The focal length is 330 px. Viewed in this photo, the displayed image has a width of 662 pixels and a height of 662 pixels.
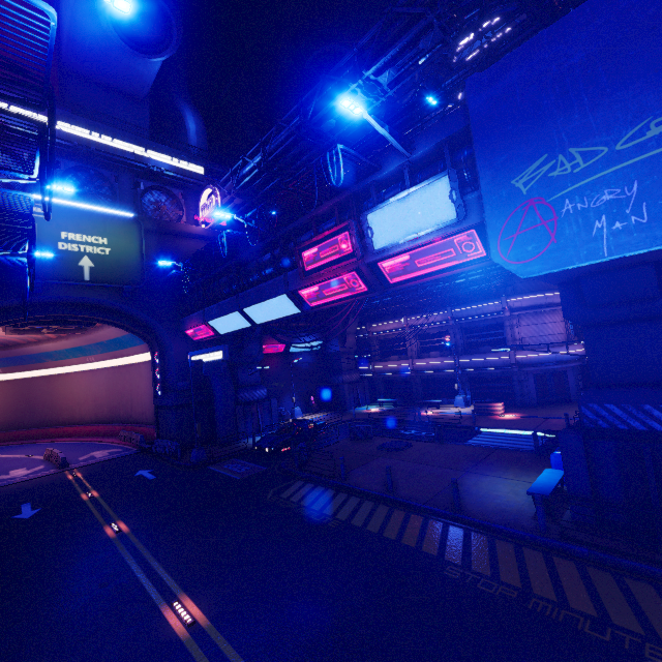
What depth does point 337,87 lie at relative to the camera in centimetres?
2033

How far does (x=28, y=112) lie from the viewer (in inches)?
907

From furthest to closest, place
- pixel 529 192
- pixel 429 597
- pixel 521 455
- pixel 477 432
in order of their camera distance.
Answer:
1. pixel 477 432
2. pixel 521 455
3. pixel 529 192
4. pixel 429 597

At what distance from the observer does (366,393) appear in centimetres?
3825

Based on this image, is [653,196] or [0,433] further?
[0,433]

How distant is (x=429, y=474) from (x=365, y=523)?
4.79 metres

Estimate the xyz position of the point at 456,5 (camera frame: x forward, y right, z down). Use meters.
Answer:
(15.78, 5.99, -15.51)

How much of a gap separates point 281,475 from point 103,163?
28528 mm

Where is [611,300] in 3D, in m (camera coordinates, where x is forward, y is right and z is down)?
(9.75, 8.27, -0.90)

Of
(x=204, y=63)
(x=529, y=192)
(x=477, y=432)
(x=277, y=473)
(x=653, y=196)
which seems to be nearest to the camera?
(x=653, y=196)

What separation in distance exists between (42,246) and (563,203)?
2802 centimetres

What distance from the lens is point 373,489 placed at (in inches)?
561

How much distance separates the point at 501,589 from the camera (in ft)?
26.4

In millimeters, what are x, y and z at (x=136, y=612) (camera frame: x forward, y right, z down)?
(8625, -5081, 7345)

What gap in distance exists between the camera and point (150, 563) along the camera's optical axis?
1086 centimetres

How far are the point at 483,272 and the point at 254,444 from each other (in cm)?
1999

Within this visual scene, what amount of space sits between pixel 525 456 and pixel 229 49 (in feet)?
226

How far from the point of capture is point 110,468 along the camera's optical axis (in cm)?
2347

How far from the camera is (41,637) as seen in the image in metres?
8.12

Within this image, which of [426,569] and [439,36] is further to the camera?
[439,36]

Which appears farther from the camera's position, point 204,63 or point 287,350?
point 204,63

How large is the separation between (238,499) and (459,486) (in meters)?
9.85

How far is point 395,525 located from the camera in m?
11.5
